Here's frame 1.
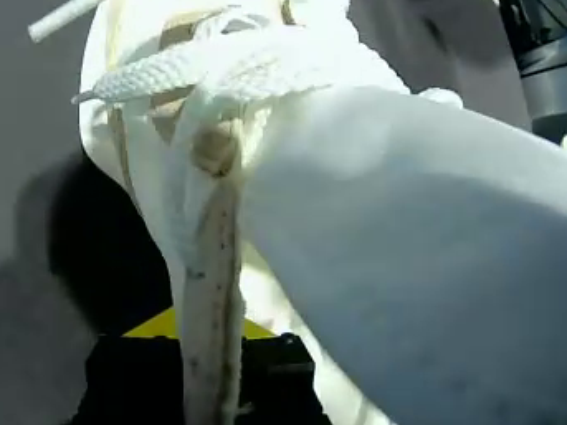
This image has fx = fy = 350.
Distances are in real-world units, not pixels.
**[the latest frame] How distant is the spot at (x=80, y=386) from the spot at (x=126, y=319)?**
5 centimeters

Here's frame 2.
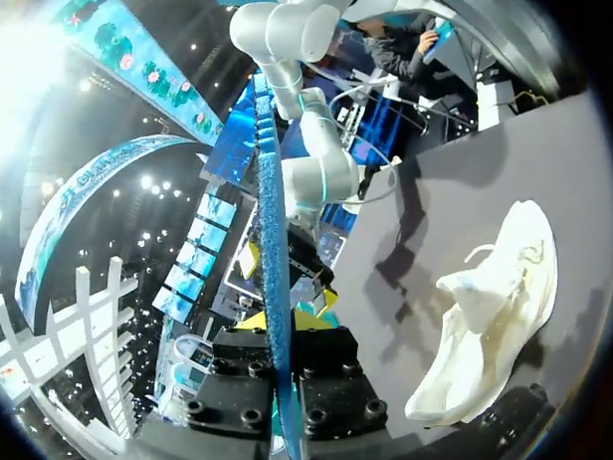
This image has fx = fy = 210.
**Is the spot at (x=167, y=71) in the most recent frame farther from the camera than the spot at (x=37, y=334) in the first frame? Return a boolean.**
True

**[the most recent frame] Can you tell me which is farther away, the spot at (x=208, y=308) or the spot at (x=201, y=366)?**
The spot at (x=208, y=308)

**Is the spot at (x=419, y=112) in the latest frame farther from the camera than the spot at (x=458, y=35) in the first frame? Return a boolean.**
True

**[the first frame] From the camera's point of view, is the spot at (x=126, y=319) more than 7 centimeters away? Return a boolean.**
True

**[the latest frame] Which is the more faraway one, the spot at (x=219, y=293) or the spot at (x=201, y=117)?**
The spot at (x=219, y=293)

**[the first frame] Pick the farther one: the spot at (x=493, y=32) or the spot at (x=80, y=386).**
The spot at (x=493, y=32)

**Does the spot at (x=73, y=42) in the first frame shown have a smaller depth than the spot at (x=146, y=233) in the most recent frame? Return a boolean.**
True

